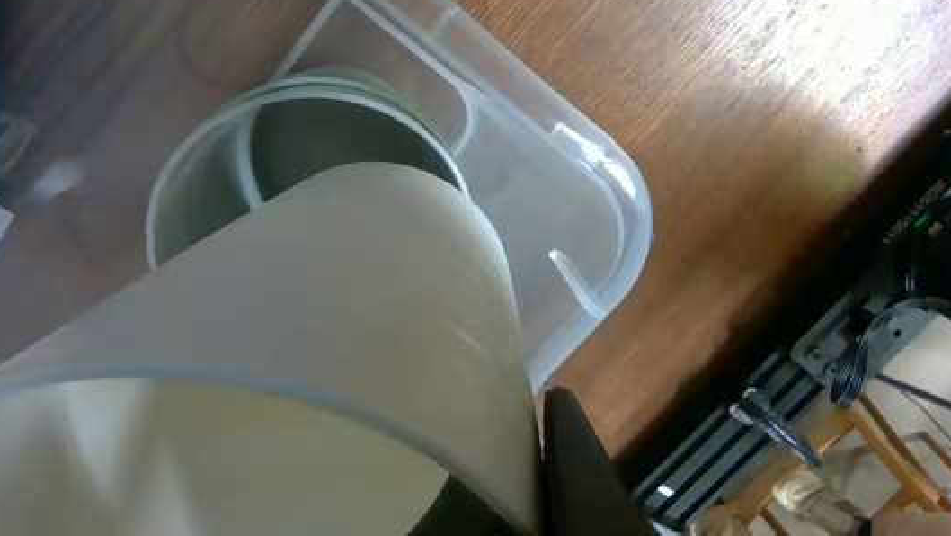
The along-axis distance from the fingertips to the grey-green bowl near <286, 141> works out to 155 mm.
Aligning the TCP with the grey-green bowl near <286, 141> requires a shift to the left.
